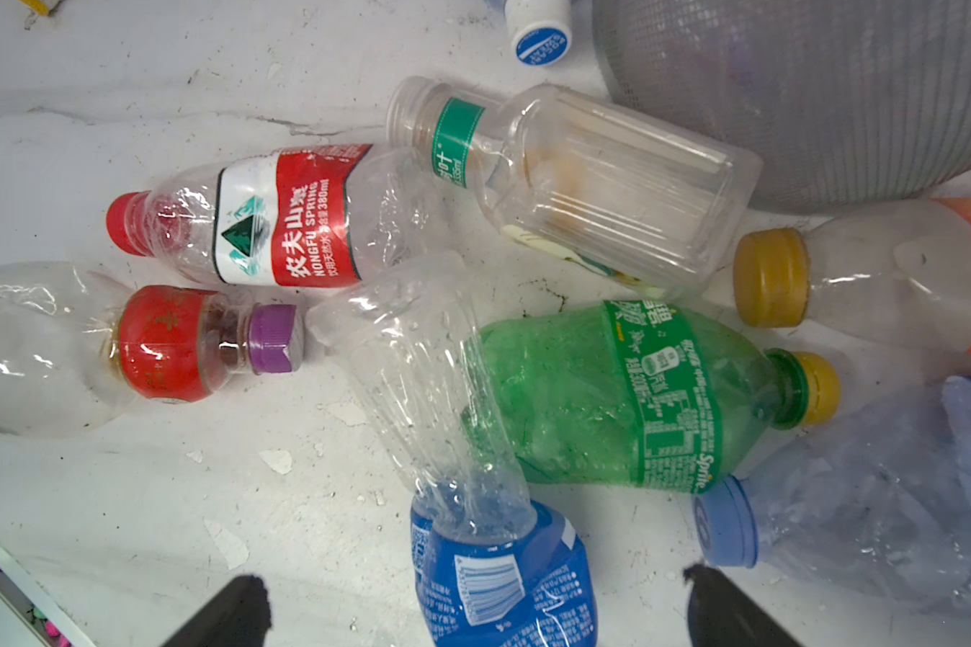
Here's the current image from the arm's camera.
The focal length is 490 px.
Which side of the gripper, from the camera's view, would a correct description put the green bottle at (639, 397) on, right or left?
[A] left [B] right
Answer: [B]
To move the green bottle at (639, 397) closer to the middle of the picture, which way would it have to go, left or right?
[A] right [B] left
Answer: [B]
